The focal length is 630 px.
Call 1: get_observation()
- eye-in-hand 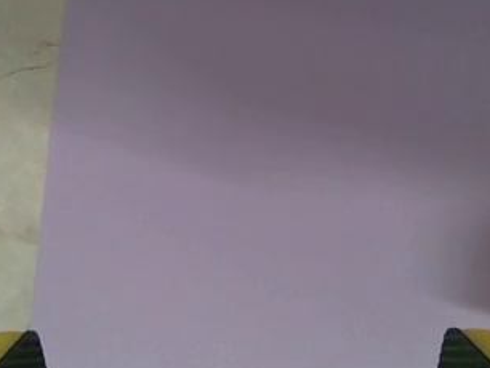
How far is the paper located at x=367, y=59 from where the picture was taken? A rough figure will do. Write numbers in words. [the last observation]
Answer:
Ten centimetres.
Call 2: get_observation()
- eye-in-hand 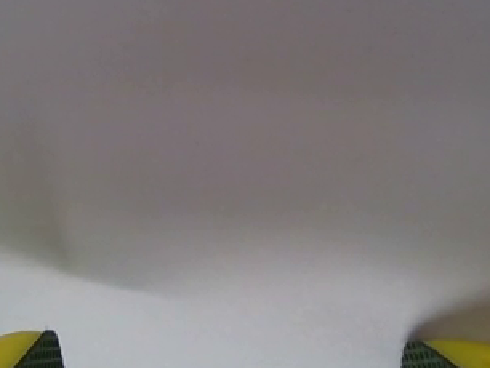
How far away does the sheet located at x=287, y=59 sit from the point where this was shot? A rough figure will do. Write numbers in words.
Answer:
Seven centimetres.
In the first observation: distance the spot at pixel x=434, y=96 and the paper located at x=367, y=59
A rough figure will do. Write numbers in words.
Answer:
One centimetre.
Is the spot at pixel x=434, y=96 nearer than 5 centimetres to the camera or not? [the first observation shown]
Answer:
No.
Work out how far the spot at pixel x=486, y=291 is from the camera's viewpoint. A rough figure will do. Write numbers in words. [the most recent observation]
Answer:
Eight centimetres.
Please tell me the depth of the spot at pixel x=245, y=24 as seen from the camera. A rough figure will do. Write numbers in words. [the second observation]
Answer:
Seven centimetres.
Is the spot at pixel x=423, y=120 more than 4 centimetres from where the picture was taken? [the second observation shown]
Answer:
Yes.
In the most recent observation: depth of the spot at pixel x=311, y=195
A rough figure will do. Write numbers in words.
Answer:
Eight centimetres.
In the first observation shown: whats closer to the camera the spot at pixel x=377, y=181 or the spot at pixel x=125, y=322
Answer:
The spot at pixel x=377, y=181.
